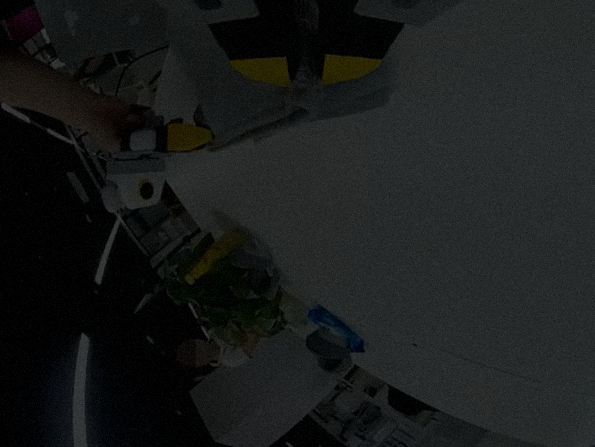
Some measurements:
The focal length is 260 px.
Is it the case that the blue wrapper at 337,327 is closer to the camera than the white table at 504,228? No
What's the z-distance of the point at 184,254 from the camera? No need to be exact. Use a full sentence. The scene depth at the point at 184,254 is 76 centimetres.
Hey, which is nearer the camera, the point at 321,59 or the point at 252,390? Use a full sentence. When the point at 321,59 and the point at 252,390 are compared by distance to the camera, the closer is the point at 321,59.
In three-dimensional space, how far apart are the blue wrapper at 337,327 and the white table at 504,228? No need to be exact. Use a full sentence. The real-world distance between the blue wrapper at 337,327 and the white table at 504,228 is approximately 52 centimetres.
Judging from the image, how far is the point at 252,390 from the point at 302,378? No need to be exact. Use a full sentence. Taking depth into account, the point at 252,390 and the point at 302,378 are 69 centimetres apart.
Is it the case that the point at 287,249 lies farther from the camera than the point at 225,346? No
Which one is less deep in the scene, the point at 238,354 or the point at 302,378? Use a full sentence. In the depth comparison of the point at 238,354 and the point at 302,378, the closer one is the point at 238,354.
